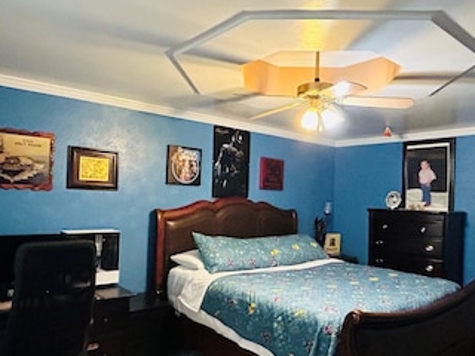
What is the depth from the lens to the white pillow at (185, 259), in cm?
360.7
